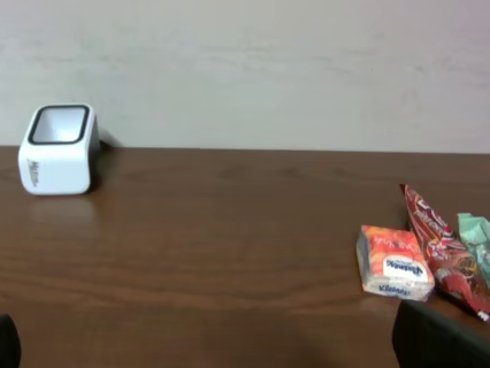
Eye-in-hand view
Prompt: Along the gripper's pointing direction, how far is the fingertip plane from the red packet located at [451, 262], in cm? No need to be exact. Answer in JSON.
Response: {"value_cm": 22}

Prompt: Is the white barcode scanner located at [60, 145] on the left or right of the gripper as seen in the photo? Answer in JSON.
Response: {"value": "left"}

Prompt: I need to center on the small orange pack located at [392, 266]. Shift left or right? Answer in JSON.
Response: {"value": "right"}

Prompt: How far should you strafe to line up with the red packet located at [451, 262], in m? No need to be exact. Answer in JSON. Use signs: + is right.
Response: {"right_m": 0.23}

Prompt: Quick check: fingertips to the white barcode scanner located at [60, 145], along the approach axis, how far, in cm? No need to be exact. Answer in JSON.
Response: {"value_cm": 38}

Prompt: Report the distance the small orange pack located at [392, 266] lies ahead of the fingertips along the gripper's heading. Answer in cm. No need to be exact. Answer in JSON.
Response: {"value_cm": 20}

